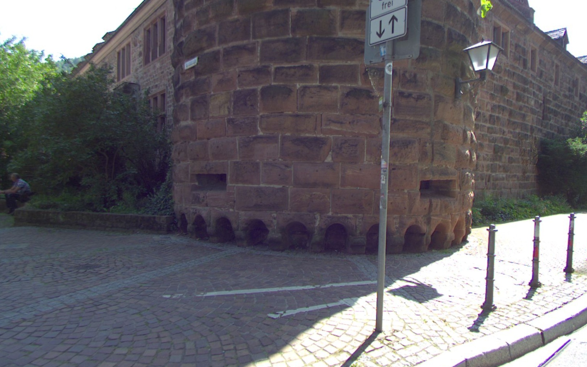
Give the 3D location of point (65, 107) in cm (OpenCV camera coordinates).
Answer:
(-575, -186, 971)

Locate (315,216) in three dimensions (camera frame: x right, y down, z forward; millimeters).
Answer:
(373, 554, 6661)

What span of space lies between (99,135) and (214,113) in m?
3.77

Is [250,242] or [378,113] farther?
[250,242]

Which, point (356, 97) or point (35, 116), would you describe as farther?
point (35, 116)

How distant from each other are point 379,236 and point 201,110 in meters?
4.15

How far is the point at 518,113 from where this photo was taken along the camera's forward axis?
1822 centimetres

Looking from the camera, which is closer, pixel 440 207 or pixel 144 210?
pixel 440 207

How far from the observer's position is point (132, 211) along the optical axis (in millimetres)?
9079

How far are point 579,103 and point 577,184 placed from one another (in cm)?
833

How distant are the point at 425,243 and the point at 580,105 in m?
24.8

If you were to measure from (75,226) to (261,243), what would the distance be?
4690 mm

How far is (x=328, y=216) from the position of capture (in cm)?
664

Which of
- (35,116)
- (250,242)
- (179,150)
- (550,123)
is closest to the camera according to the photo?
(250,242)

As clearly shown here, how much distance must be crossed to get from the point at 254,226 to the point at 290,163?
140 cm

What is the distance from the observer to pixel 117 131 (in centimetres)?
992

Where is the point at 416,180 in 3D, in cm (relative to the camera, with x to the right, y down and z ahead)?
(217, -4, 683)

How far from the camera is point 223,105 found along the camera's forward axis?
722 centimetres

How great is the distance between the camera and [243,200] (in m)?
6.98

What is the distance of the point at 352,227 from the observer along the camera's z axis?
6.62 metres

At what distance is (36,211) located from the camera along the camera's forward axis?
29.9ft

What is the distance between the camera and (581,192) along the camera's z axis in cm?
2016

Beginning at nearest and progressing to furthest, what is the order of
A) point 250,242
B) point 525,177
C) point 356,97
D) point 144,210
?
point 356,97 < point 250,242 < point 144,210 < point 525,177
